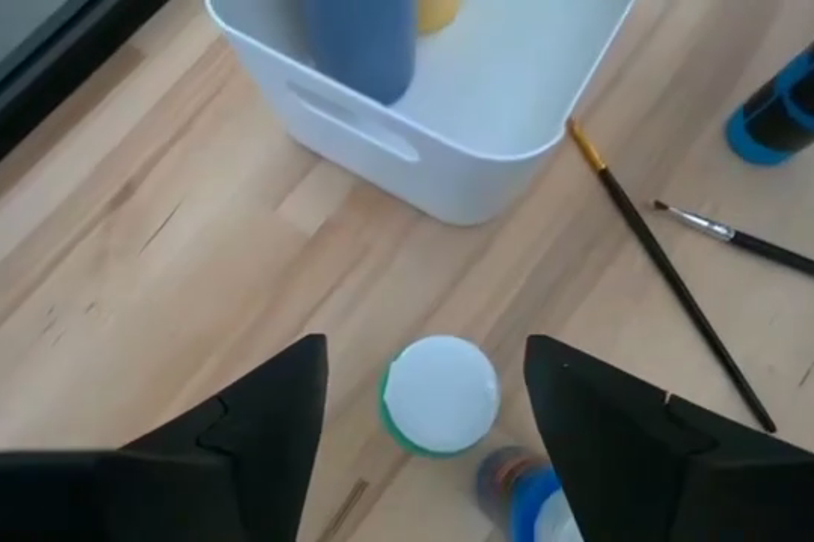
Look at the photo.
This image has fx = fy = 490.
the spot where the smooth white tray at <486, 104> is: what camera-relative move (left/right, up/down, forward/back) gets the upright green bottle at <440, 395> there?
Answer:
right 1.5 inches; up 4.5 inches; forward 5.1 inches
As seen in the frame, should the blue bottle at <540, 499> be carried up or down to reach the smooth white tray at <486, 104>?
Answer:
up
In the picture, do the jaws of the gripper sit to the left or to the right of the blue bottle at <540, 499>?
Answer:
left
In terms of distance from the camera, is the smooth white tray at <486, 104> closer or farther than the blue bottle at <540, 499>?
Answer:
farther
